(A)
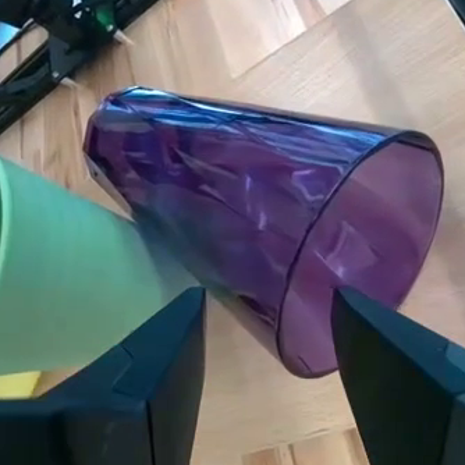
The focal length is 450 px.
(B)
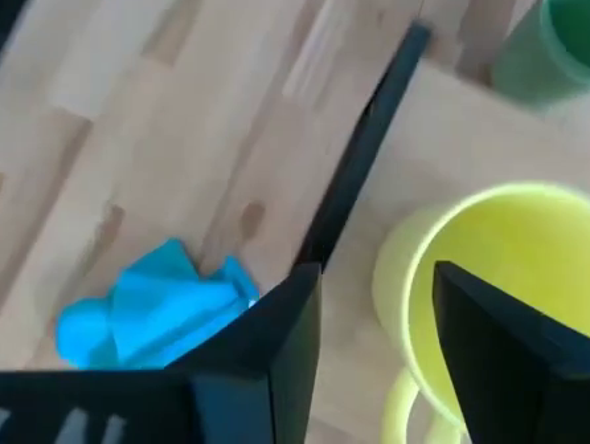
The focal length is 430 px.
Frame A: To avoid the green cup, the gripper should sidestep right.
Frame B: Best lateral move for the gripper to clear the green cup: left.
